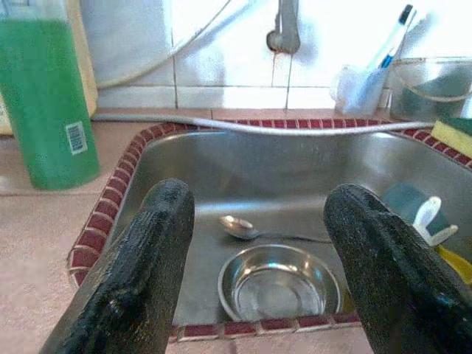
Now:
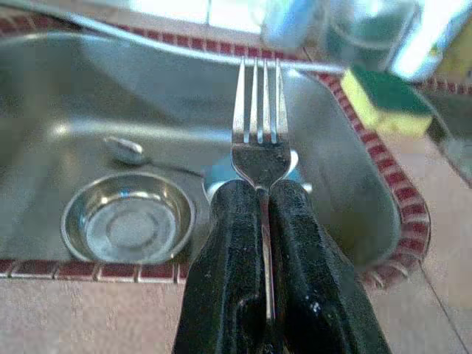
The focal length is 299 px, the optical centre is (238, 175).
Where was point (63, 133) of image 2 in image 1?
hidden
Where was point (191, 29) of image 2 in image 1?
[278, 114]
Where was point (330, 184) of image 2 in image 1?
[455, 224]
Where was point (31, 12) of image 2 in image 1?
[160, 122]
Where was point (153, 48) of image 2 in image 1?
[256, 133]
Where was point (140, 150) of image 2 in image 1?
[250, 226]
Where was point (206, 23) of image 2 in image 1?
[285, 107]
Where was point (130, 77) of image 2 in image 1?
[235, 161]
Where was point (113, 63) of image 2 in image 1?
[221, 152]
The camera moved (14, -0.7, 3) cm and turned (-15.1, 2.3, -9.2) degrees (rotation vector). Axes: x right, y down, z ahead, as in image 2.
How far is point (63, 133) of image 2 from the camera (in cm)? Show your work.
In image 1: hidden, so can't triangulate
Depth by eye ≈ 41.6 cm
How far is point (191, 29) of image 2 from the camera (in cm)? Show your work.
In image 1: (278, 114)
Lens distortion: small
Without the rotation = (278, 114) rotated by (15.1, -2.3, 9.2) degrees = (286, 33)
Parallax in x = 286 − 191 = 95 px
Pixels from centre = 286 − 238 = 48 px
Depth = (focal length × move right − pixels from centre × move ahead) / parallax = (299 × 14 − 48 × 3) / 95 = (4186 − 144) / 95 = 4042 / 95 = 42.5 cm
